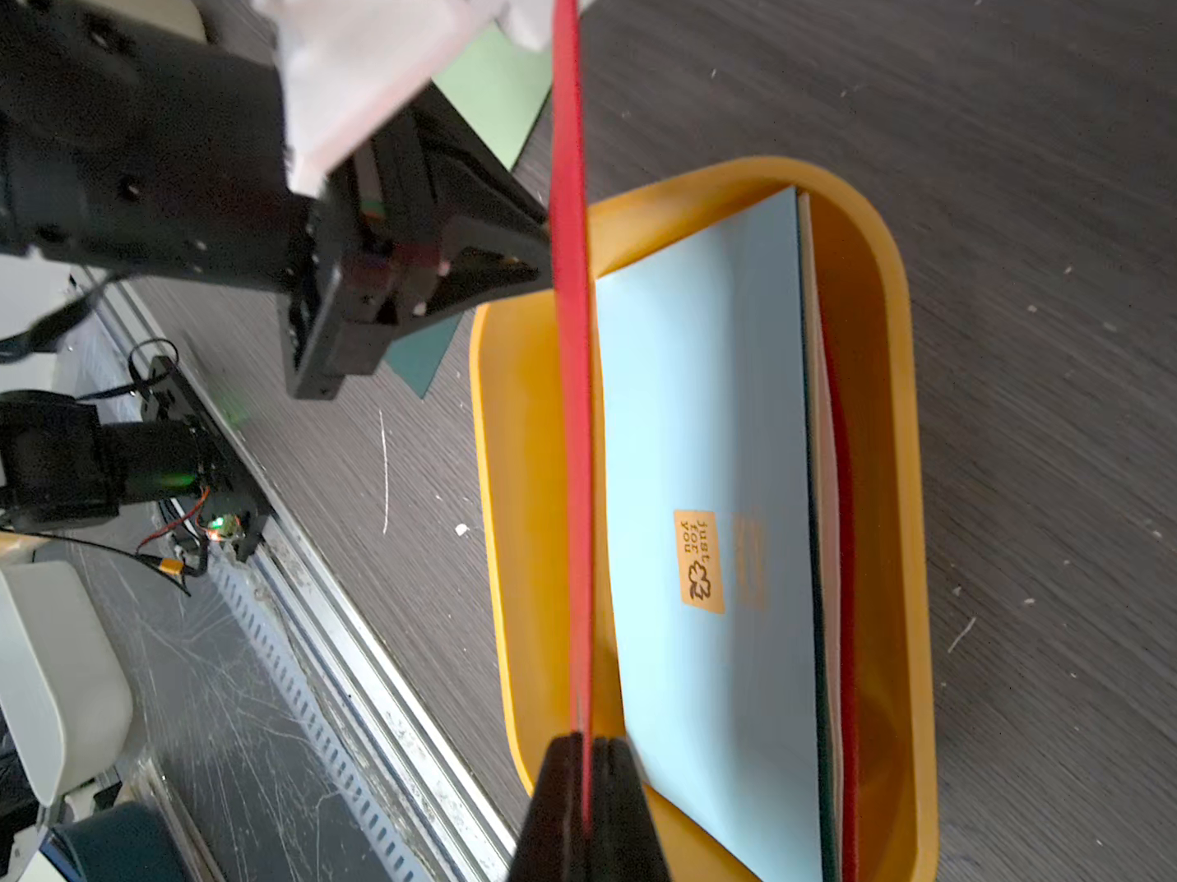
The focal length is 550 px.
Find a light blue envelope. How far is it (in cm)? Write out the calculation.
Pixel: (697, 314)
Endpoints: (696, 234), (723, 845)
Apparent size = √((723 − 696)² + (845 − 234)²) = 612 px
Physical size ≈ 21.2 cm
Distance = focal length × physical size / apparent size = 550 × 21.2 / 612 = 19.1 cm
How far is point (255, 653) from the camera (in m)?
0.494
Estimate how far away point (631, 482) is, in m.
0.239
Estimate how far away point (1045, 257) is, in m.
0.187
